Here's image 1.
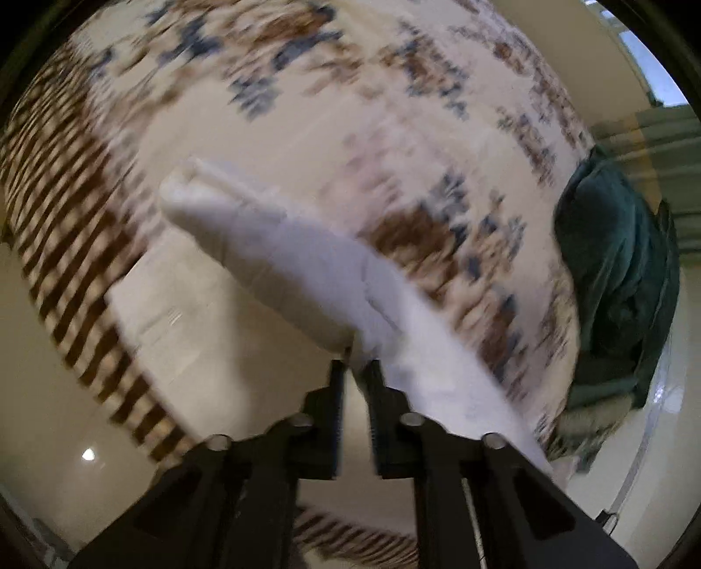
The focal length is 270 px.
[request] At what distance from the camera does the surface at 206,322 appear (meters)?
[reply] 0.20 m
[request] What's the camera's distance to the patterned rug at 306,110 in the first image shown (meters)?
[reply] 0.24 m
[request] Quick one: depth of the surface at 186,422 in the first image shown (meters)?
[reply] 0.19 m
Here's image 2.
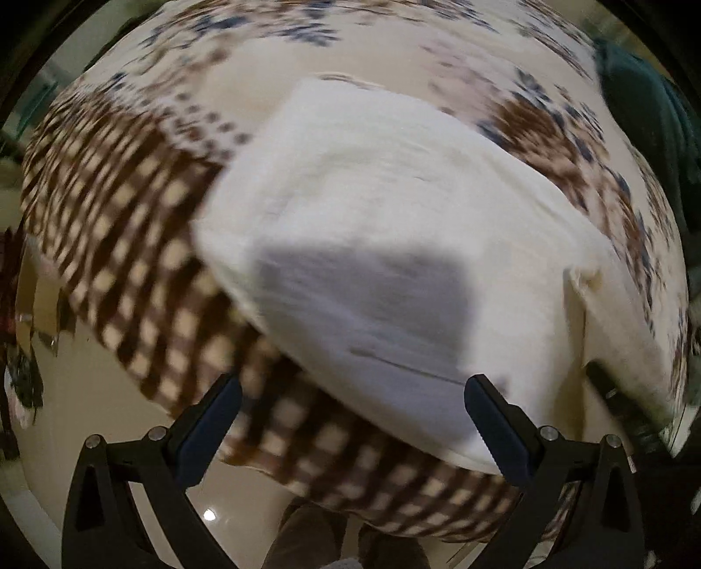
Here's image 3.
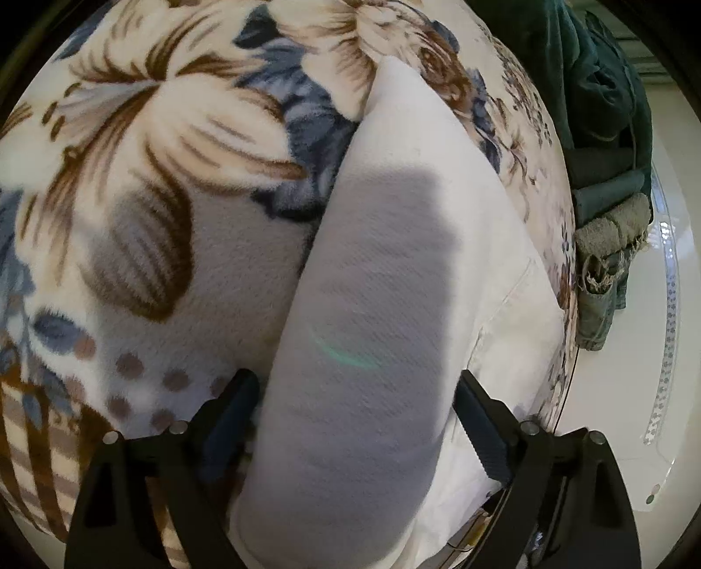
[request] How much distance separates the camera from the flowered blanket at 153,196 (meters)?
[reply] 0.06 m
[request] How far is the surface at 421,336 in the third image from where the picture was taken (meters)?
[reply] 0.08 m
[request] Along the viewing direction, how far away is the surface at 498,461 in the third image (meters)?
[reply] 0.06 m
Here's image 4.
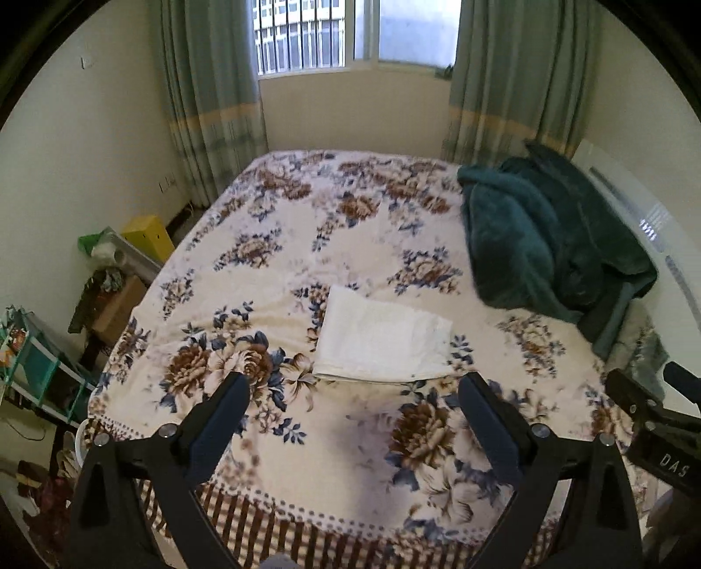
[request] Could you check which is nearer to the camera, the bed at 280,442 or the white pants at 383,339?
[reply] The bed
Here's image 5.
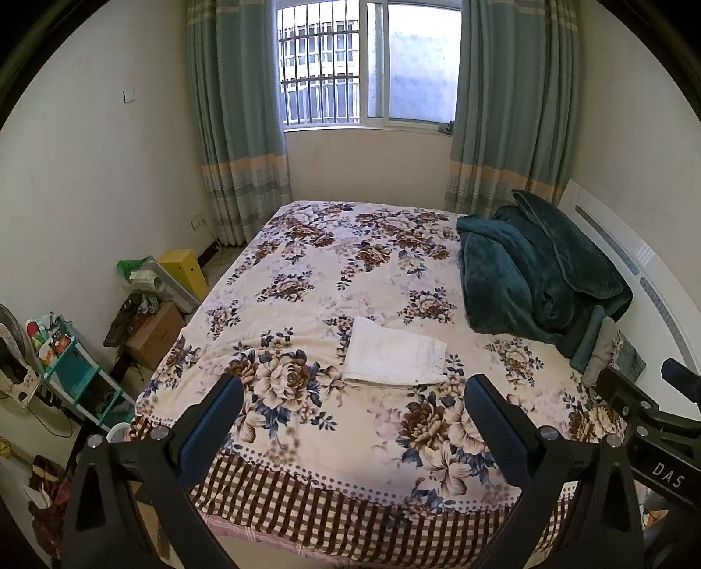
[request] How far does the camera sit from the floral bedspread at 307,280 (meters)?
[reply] 1.04 m
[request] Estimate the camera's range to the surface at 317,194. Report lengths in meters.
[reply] 1.79 m
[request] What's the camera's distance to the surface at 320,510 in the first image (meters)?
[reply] 0.25 m
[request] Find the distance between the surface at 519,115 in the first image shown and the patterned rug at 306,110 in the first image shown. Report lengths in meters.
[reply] 0.49 m
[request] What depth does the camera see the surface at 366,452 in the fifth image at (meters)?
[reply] 0.57 m
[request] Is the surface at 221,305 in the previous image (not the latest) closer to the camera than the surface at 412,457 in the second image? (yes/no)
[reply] No
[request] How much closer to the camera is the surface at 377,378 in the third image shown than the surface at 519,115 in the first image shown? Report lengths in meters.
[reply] 0.33 m
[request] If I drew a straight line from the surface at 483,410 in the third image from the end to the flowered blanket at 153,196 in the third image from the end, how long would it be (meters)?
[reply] 0.13 m
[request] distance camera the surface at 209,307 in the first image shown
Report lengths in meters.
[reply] 0.21 m
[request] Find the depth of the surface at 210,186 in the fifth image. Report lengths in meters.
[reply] 1.69 m
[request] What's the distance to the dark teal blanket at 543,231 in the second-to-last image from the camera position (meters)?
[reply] 0.63 m
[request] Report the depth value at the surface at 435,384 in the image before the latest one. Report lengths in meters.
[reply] 0.54 m
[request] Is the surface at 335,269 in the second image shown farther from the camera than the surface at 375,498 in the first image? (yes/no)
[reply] No
